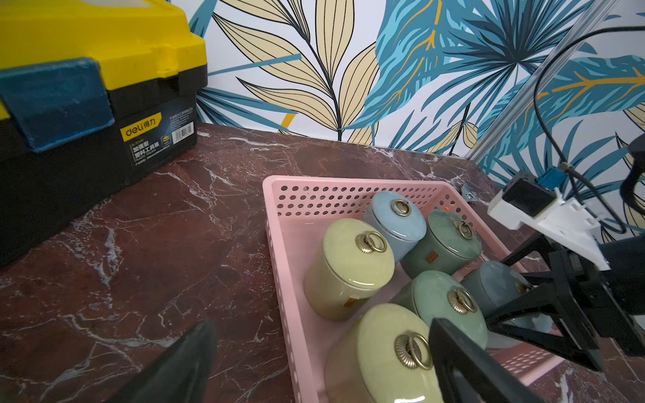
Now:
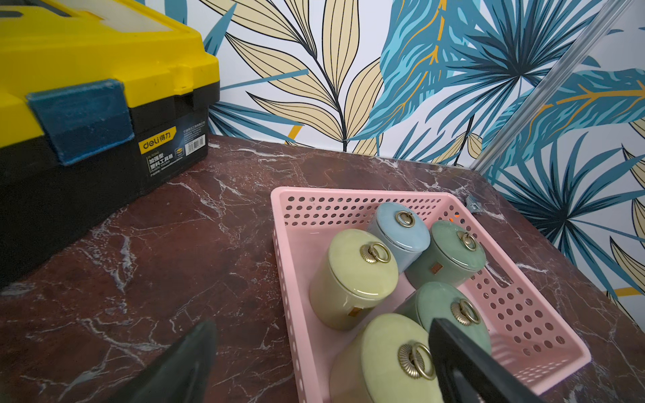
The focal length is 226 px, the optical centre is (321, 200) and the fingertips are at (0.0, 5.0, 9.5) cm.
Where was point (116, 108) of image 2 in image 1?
[92, 90]
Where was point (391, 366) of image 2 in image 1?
[388, 357]
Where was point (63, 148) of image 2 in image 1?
[34, 133]
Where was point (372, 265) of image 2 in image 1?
[367, 254]
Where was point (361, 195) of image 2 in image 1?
[356, 184]
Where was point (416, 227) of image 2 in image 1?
[412, 216]
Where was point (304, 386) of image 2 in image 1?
[298, 378]
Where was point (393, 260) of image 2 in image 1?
[389, 250]
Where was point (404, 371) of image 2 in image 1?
[401, 362]
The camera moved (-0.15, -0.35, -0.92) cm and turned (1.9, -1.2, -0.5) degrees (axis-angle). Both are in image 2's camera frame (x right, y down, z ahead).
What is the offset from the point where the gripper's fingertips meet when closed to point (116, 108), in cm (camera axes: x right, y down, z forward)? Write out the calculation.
Match in image 1: (92, 90)
Lens distortion: small, but non-square pixels can throw off triangulation
Depth by eye: about 21.3 cm
Right of the camera: about -19.4 cm
Down from the camera: about -8.1 cm
From the fingertips = (right, down, depth) - fingertips = (-19.4, -8.1, 21.3) - (0.0, 5.0, 9.5) = (-19.4, -13.1, 11.8) cm
Between the fingers? no
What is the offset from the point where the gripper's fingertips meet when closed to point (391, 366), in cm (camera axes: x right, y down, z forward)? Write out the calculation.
Match in image 1: (388, 357)
Lens distortion: small
With the camera's turn undone = (388, 357) rotated by (-1.9, 1.2, 0.5) degrees = (393, 370)
Parallax in y = 370 - 366 = 4 px, too small to triangulate
Depth by eye: about 17.3 cm
Right of the camera: about 5.3 cm
Down from the camera: about 12.0 cm
From the fingertips = (right, down, depth) - fingertips = (5.3, 12.0, 17.3) - (0.0, 5.0, 9.5) = (5.3, 7.0, 7.8) cm
Between the fingers? no
